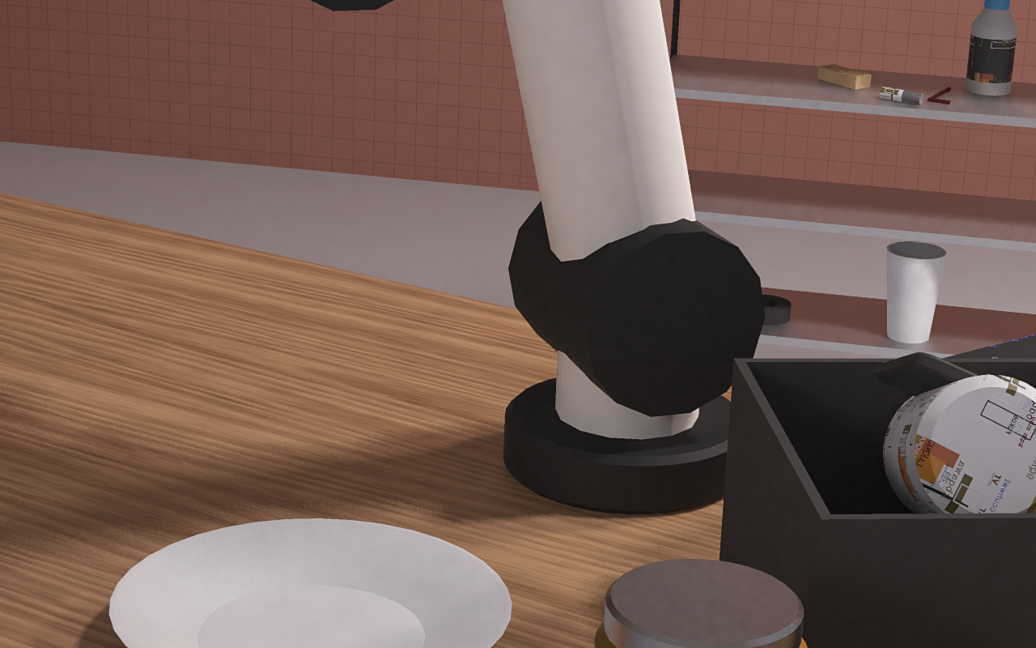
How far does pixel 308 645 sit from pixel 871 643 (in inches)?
10.85

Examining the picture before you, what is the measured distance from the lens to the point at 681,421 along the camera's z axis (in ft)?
4.219

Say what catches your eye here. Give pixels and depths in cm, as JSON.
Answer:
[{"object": "jar", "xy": [965, 448], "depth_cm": 104.9}]

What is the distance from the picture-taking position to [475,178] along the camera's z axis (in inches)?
175.76

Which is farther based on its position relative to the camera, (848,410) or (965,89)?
(965,89)

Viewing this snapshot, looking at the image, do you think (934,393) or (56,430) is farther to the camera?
(56,430)

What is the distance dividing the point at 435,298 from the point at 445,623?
0.523 metres

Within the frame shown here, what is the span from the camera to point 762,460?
109.1 centimetres

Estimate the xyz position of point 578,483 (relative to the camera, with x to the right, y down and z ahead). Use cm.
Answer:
(3.4, 8.9, 125.9)

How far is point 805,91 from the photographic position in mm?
2694

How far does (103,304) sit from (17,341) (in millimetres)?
90

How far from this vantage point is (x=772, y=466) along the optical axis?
42.03 inches

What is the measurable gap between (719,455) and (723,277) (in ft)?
0.341

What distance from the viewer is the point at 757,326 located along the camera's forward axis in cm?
125.9

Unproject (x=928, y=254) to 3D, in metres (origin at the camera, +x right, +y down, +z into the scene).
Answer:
(0.503, -0.085, 2.762)

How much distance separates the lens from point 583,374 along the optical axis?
4.178 feet

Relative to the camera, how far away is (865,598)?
38.80 inches

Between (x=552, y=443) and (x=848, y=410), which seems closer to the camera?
(x=848, y=410)
